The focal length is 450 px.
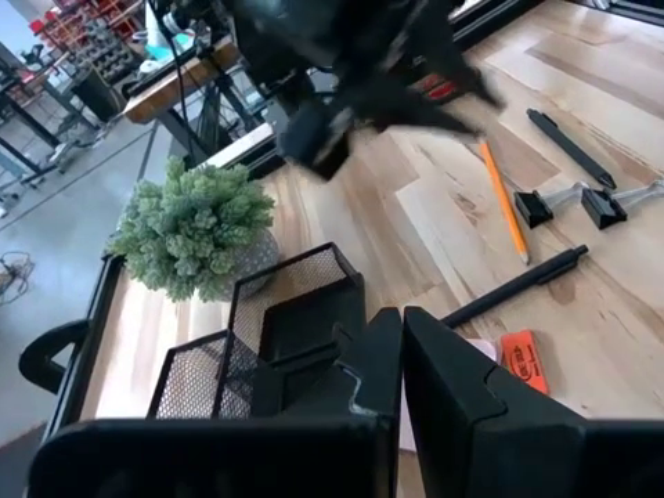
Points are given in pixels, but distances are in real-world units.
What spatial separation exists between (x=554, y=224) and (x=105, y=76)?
5552 millimetres

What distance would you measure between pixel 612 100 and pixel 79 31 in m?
5.50

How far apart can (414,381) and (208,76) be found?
1623mm

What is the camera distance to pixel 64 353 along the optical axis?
0.59m

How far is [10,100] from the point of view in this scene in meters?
4.62

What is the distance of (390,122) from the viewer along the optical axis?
11.08 inches

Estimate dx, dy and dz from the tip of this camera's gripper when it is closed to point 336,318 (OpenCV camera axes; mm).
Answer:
(-14, 41, 282)

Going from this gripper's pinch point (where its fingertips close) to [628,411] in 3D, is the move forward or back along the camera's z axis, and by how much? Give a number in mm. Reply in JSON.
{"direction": "forward", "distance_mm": 123}

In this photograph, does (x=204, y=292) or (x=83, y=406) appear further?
(x=83, y=406)

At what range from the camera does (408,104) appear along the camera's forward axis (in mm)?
276

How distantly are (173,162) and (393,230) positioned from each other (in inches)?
8.66

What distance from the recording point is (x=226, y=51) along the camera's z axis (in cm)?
149.3

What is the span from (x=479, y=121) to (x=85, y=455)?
0.51 metres

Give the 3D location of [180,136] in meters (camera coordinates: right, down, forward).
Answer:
(-0.544, -0.408, 1.670)

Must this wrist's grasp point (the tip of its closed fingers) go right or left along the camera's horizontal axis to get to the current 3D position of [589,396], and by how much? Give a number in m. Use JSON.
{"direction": "right", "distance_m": 0.131}

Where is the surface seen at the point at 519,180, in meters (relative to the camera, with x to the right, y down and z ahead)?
(0.168, -0.061, 0.389)

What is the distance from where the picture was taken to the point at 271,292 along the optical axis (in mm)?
464

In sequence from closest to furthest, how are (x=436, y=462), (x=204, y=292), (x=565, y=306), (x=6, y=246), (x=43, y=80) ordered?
(x=436, y=462)
(x=565, y=306)
(x=204, y=292)
(x=6, y=246)
(x=43, y=80)

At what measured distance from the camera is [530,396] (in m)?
0.06

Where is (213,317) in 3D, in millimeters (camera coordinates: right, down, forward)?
(-126, 74, 493)

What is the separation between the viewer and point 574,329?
27.6 centimetres

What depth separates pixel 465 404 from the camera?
61 millimetres

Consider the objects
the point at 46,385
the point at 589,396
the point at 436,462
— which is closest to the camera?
the point at 436,462

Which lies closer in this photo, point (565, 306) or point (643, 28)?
point (565, 306)

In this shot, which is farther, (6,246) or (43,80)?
(43,80)

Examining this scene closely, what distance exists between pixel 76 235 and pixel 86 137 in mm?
1975

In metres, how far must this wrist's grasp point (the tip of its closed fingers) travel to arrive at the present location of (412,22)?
0.21
